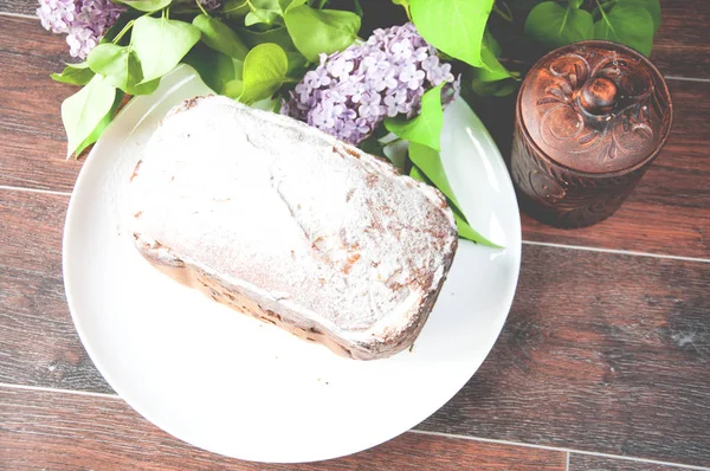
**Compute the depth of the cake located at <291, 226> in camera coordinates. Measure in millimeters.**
about 597 millimeters

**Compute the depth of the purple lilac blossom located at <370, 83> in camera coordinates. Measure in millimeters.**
about 631 millimeters

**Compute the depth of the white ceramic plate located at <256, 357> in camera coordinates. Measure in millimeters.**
about 686 millimeters

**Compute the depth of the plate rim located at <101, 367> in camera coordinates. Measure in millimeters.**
about 671 millimeters

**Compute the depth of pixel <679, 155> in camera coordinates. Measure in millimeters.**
about 740 millimeters

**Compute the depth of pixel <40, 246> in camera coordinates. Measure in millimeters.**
about 733 millimeters

